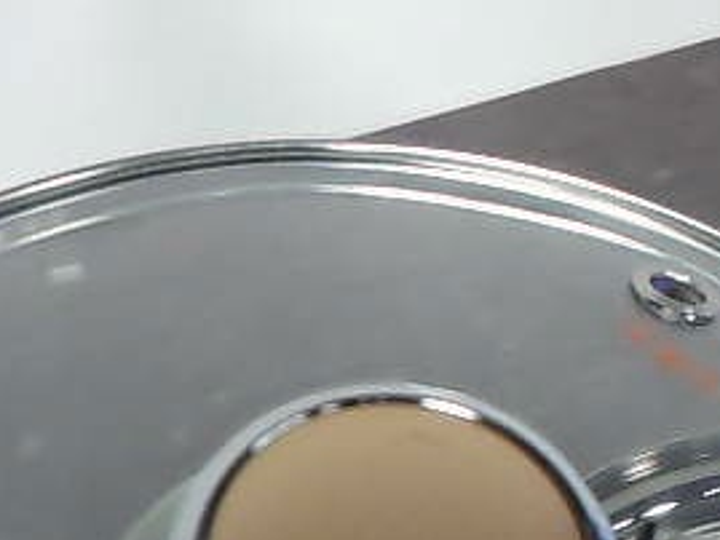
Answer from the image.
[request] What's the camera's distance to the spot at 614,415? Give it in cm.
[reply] Somewhere near 17.3 centimetres.
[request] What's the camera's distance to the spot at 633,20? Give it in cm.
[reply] Somewhere near 82.6 centimetres.
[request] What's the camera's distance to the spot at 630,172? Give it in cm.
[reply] Somewhere near 77.5 centimetres.
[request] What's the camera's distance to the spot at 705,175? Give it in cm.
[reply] Somewhere near 76.1 centimetres.
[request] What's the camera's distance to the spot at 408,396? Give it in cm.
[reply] Somewhere near 12.2 centimetres.
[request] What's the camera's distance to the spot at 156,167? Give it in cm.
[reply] Somewhere near 21.0 centimetres.
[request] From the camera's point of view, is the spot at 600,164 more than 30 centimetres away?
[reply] Yes
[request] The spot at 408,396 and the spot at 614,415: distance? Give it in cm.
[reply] Close to 6.1 centimetres.
